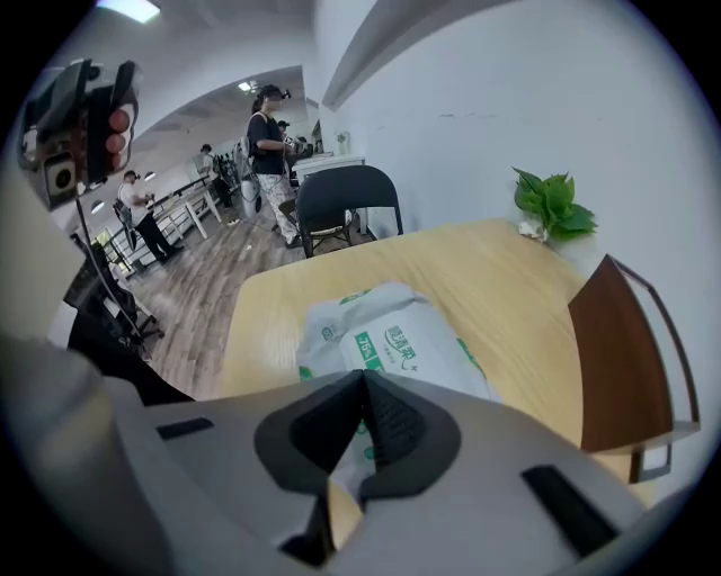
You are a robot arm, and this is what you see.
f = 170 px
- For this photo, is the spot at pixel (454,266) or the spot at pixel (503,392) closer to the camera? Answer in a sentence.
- The spot at pixel (503,392) is nearer.
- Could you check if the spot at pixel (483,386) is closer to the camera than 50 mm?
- no
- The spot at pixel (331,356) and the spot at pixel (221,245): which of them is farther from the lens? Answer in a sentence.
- My answer is the spot at pixel (221,245).
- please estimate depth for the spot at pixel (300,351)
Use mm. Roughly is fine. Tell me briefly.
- Around 132 mm.
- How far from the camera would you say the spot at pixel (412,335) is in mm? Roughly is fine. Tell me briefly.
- Around 126 mm.
